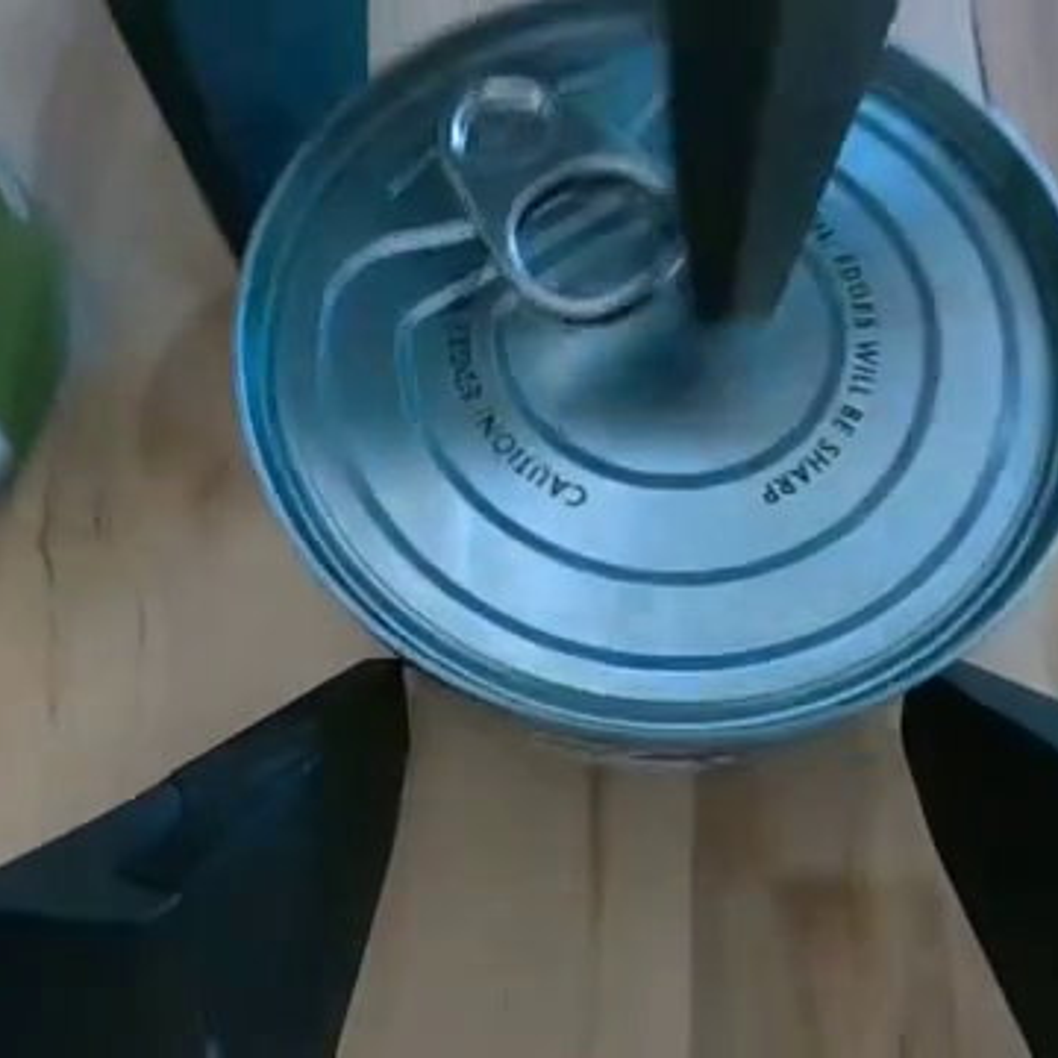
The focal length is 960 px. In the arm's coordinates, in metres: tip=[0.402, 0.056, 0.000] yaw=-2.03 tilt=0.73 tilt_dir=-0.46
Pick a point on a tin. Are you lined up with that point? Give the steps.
Tin: pixel (680, 527)
Spot straight below the gripper: (671, 691)
Error right in the picture ~ -0.002 m
Error up in the picture ~ 0.010 m
Picture right, in the arm's axes = (cos(yaw), sin(yaw)) = (cos(-2.03), sin(-2.03)) = (-0.443, -0.896)
Picture up, in the arm's axes = (-sin(yaw), cos(yaw)) = (0.896, -0.443)
Move = error right * picture right + error up * picture up = -0.002 * (-0.443, -0.896) + 0.010 * (0.896, -0.443) = (0.010, -0.003) m
Goal = tip + move = (0.402, 0.056) + (0.010, -0.003) = (0.412, 0.053) m
Distance to move = sqrt(0.010**2 + (-0.003)**2) = 0.010 m
Lined up (within 0.02 m)? 0.010 < 0.02, so yes
